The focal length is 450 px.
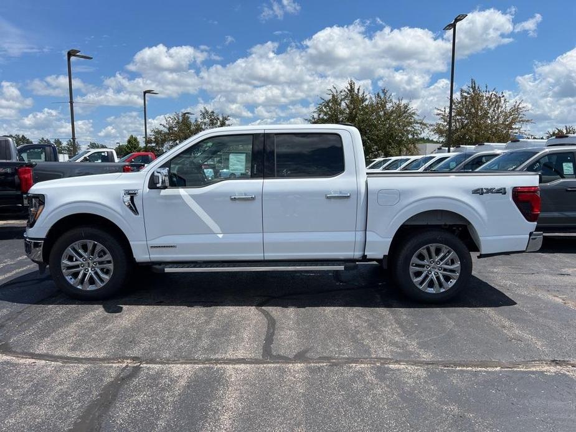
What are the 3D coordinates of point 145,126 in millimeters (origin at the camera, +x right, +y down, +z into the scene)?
(-9528, -6012, 29859)

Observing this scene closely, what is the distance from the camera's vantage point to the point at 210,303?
522cm

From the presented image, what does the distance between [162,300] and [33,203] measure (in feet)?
5.99

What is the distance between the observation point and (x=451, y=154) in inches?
596

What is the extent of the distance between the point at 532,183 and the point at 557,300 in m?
1.54

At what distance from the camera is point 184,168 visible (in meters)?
5.00

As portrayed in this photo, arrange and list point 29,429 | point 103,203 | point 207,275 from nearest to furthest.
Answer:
point 29,429 < point 103,203 < point 207,275

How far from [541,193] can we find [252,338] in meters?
6.10

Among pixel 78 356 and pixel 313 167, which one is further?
pixel 313 167

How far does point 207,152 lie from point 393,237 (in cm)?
230

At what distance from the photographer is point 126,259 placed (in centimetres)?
510

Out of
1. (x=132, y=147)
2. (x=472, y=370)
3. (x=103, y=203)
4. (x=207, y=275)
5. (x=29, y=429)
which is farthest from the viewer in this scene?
(x=132, y=147)

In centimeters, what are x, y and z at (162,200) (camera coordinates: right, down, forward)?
(-138, -17, 491)

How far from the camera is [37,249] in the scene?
505 centimetres

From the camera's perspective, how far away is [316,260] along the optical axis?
5070mm

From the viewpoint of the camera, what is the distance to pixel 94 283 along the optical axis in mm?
5156

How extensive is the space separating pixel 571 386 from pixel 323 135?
3.31 meters

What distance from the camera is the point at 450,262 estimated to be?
199 inches

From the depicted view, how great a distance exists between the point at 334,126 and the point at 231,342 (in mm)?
2645

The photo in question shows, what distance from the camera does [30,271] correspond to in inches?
261

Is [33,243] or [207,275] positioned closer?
[33,243]

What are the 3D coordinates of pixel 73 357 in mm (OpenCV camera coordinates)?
(-1845, 1220, 3850)

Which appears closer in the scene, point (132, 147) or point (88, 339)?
point (88, 339)
